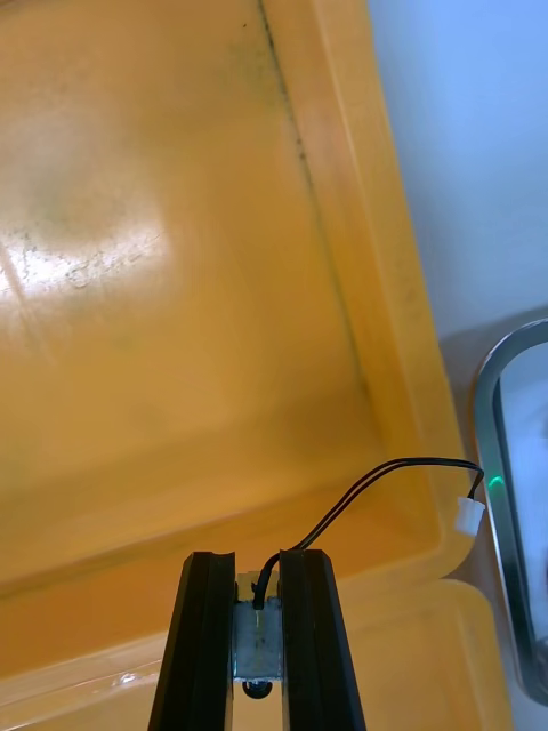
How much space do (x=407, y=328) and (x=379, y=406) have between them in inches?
3.11

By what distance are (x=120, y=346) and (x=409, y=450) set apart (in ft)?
0.492

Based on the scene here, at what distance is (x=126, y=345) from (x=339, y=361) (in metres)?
0.112

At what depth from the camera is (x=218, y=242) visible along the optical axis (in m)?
0.220

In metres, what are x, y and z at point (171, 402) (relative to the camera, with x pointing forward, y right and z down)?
(0.241, -0.049, 0.026)

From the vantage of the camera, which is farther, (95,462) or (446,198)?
(95,462)

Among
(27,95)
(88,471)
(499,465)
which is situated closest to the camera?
(27,95)

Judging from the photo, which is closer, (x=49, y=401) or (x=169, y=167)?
(x=169, y=167)

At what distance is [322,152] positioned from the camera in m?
0.187

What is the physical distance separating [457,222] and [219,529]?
0.209 metres

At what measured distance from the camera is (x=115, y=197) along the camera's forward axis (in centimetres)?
21.2

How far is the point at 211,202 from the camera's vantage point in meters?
0.215

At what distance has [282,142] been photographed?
0.686 feet

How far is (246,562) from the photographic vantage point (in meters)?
0.226

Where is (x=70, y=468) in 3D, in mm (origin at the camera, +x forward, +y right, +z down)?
(249, -108, 64)

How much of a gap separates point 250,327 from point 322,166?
0.276 ft

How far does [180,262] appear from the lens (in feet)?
0.728

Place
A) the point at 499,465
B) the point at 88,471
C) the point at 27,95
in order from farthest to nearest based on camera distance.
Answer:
the point at 88,471 → the point at 499,465 → the point at 27,95

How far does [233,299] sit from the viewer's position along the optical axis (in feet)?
0.748

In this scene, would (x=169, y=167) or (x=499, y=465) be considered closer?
(x=169, y=167)

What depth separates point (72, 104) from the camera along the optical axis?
201 millimetres

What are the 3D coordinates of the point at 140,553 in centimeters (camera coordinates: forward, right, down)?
(25.8, -7.1, 11.5)
